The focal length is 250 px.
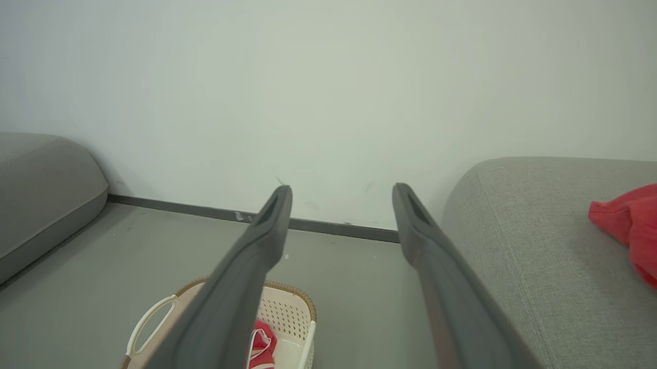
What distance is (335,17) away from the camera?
0.478m

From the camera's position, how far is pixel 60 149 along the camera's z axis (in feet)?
2.703

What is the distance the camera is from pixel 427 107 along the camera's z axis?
515 millimetres

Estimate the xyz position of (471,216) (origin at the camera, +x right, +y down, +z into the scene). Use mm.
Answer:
(219, 51, 386)

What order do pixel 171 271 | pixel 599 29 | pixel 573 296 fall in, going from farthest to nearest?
pixel 171 271
pixel 599 29
pixel 573 296

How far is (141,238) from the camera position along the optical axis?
0.857m

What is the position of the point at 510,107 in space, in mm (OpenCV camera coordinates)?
(341, -142, 468)

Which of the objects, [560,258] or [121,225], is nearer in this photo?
[560,258]

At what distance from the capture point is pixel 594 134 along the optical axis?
447mm

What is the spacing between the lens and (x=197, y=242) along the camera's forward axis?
82.4 centimetres

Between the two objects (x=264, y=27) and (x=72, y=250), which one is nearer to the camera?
(x=264, y=27)

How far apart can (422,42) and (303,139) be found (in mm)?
333

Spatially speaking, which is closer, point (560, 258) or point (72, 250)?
point (560, 258)

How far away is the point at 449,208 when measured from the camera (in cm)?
50.2

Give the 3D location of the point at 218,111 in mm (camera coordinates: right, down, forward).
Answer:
(-291, -192, 676)

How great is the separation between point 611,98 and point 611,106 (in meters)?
0.016

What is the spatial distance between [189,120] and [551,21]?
824 mm

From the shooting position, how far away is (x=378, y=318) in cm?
57.2

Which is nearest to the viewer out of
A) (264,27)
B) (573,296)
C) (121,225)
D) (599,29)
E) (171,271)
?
(573,296)

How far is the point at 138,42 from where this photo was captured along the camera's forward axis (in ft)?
2.072

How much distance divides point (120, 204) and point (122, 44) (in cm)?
68.6

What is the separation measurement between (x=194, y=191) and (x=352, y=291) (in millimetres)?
635

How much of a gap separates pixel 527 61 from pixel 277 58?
0.474m
